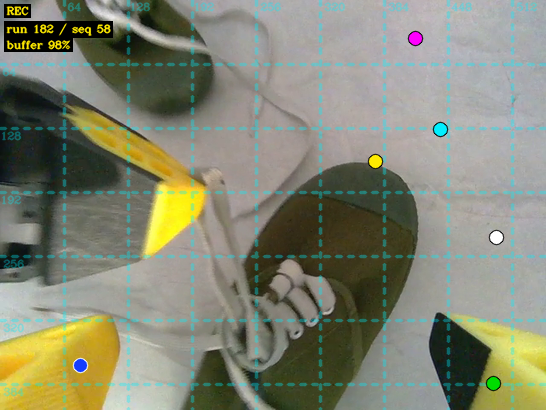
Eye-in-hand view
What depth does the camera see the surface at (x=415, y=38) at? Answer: About 31.2 cm.
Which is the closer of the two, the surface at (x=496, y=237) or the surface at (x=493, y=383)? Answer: The surface at (x=493, y=383).
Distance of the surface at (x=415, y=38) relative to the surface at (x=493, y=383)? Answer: About 32.4 cm.
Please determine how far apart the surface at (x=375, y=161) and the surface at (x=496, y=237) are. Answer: About 10.3 cm.
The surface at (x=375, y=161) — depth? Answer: About 27.6 cm.
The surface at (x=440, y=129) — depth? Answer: About 27.6 cm.
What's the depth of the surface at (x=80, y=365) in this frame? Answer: About 7.8 cm.
